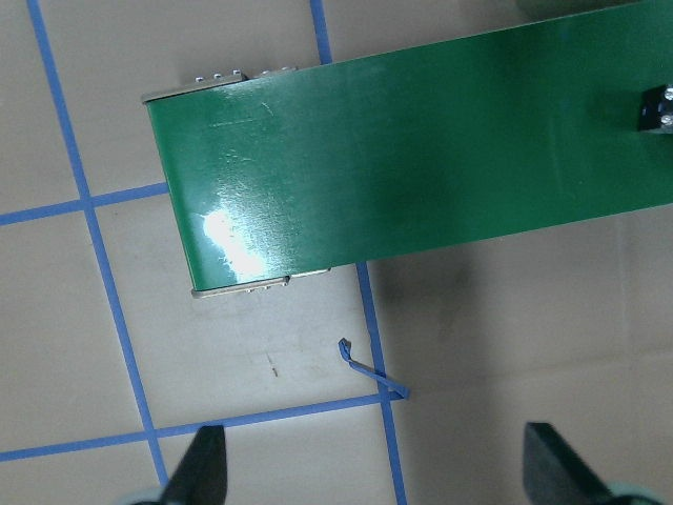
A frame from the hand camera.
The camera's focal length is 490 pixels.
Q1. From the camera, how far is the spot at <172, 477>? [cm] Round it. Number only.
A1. 11

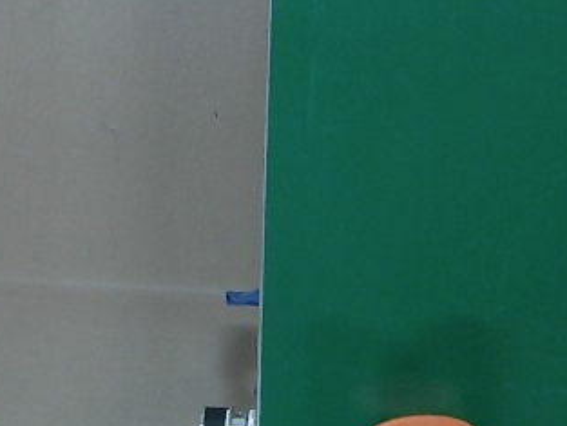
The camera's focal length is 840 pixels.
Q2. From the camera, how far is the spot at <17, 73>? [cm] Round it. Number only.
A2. 41

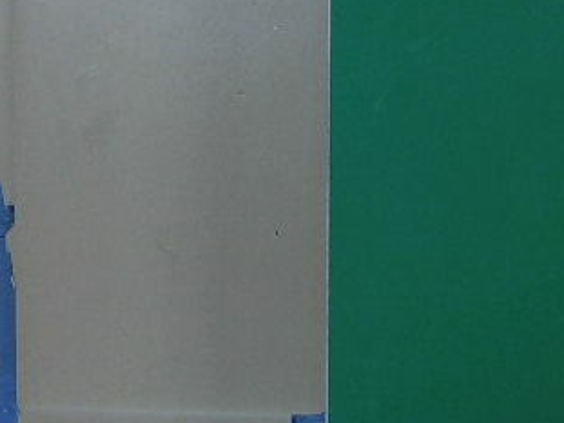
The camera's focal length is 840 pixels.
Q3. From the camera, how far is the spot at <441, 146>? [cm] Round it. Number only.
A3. 32

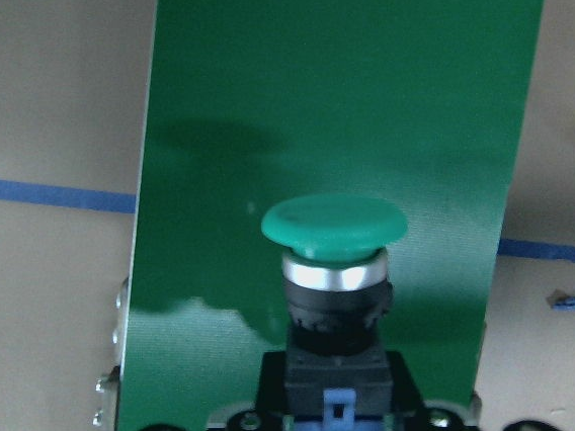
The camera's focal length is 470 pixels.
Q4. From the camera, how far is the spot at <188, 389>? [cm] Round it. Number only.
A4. 19

